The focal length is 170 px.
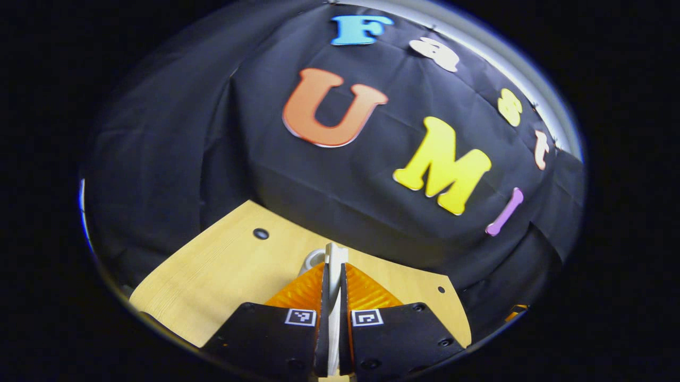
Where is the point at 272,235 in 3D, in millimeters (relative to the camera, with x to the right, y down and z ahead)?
(-208, 150, 477)

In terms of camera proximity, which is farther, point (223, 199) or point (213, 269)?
point (223, 199)

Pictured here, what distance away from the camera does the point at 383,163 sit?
484 millimetres

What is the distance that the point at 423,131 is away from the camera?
1.427ft

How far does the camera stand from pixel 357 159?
1.592ft

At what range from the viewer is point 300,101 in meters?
0.421

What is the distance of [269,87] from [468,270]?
1.348 meters

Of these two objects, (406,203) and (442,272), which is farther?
(442,272)

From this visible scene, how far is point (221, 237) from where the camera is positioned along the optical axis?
0.355 metres

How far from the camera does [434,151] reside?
454 mm

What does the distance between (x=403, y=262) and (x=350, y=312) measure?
0.703 meters

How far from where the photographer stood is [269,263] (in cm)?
37.4

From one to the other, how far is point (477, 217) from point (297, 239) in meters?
0.728

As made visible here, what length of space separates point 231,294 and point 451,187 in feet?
2.356

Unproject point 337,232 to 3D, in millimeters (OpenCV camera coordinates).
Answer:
(-6, 162, 591)

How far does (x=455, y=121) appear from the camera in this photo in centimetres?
40.6

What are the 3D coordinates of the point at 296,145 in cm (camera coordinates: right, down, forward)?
(-13.0, -16.2, 47.9)

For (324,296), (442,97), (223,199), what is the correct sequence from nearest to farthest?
1. (324,296)
2. (442,97)
3. (223,199)

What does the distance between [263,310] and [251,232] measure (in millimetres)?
453

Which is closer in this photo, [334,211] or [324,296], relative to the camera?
[324,296]

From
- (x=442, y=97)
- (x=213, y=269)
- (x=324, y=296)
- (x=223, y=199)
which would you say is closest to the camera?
(x=324, y=296)

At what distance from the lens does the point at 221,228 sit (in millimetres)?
383

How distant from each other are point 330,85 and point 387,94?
169mm
